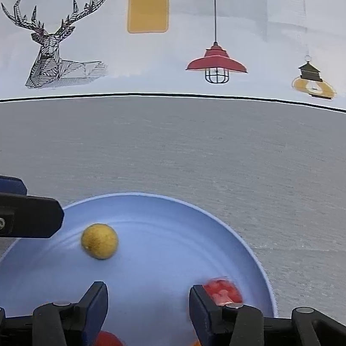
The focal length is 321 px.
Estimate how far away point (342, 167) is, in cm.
28.5
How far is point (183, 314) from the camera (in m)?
0.210
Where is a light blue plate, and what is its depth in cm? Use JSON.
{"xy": [173, 221], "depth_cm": 24.3}
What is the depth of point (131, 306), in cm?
21.7
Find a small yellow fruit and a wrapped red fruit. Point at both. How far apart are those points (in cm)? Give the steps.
Small yellow fruit: at (100, 241), depth: about 22.8 cm
Wrapped red fruit: at (222, 291), depth: about 19.2 cm
Gap in the image plane: about 8.6 cm
Depth gap = 22.8 - 19.2 = 3.6 cm
Straight-line distance = sqrt(gap in the image plane^2 + depth gap^2) = sqrt(8.6^2 + 3.6^2) = 9.3 cm
